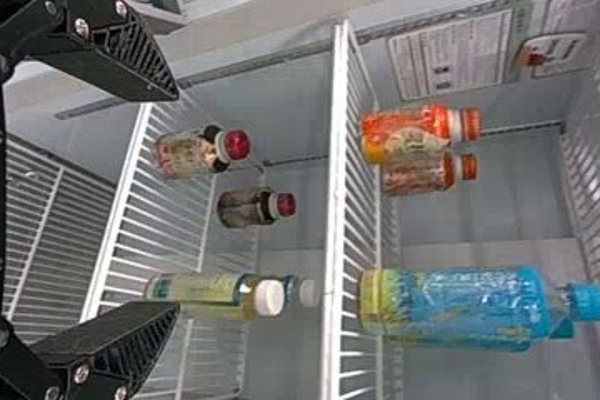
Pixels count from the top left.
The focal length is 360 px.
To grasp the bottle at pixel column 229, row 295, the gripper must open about 5cm.
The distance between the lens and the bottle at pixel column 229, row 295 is 42cm.
